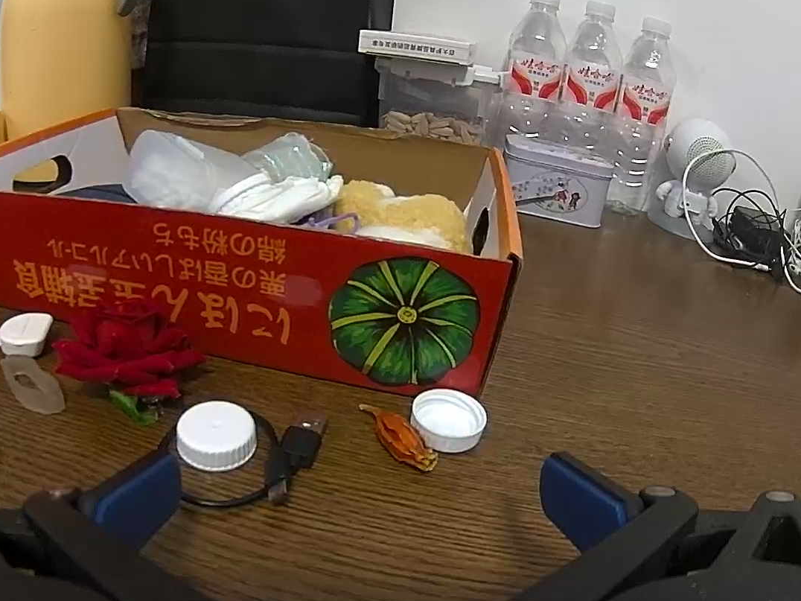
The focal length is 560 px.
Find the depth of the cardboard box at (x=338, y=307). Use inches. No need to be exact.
Around 9 inches.
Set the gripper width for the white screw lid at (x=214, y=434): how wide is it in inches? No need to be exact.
Around 1 inch.
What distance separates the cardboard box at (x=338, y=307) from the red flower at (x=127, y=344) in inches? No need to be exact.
Around 3 inches.
